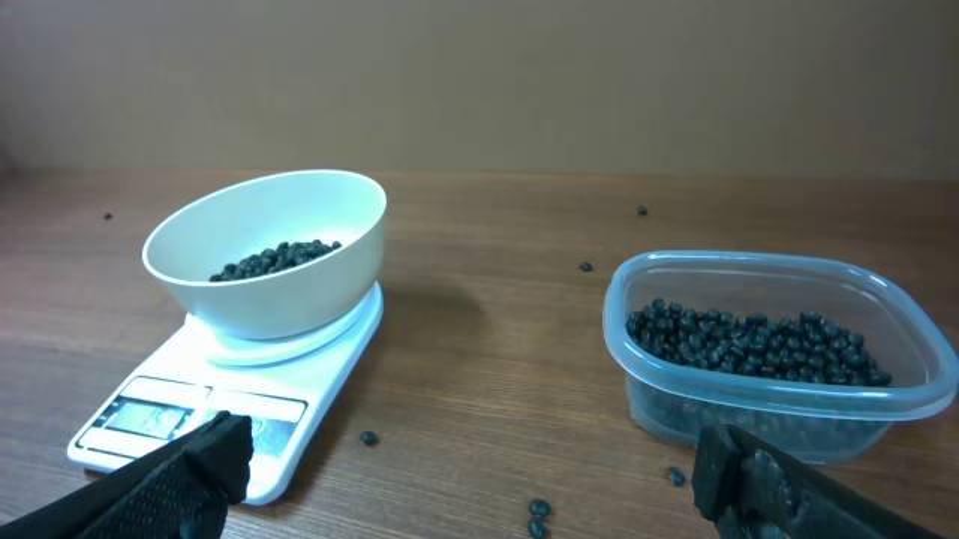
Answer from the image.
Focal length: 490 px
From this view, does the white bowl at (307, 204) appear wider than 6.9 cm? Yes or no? Yes.
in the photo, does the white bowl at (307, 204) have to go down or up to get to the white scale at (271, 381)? Down.
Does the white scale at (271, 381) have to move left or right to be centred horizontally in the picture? Right.
